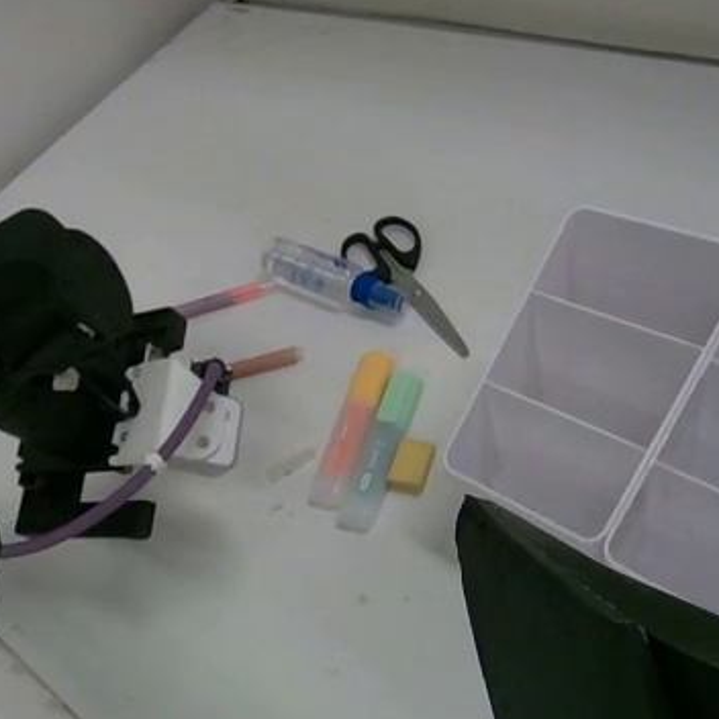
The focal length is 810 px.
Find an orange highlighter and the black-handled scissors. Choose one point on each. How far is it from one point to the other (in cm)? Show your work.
Orange highlighter: pixel (374, 370), depth ≈ 55.9 cm
Black-handled scissors: pixel (393, 248), depth ≈ 64.0 cm
Gap across the image ≈ 10.5 cm
Depth gap = 64.0 - 55.9 = 8.1 cm
Distance = √(gap across the image² + depth gap²) = √(10.5² + 8.1²) = 13.3 cm
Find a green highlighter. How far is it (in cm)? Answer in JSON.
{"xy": [360, 511], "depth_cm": 51.3}
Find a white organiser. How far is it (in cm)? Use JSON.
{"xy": [687, 415], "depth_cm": 38.4}
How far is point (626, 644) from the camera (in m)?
0.083
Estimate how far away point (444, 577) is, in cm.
47.5
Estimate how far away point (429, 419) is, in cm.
54.2
